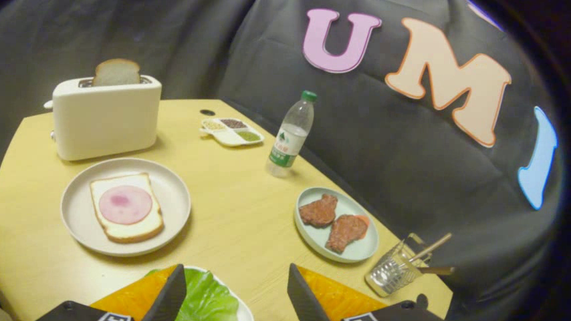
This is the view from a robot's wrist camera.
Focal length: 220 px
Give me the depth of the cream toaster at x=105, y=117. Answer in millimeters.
Looks like 284 millimeters.

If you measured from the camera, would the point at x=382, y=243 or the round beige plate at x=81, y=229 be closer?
The round beige plate at x=81, y=229, it seems.

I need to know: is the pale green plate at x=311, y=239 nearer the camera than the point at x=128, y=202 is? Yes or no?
No

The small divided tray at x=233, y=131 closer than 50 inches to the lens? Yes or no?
Yes

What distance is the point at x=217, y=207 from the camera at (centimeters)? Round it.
I'd say 36 centimeters.

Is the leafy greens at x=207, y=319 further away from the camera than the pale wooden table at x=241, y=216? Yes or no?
No

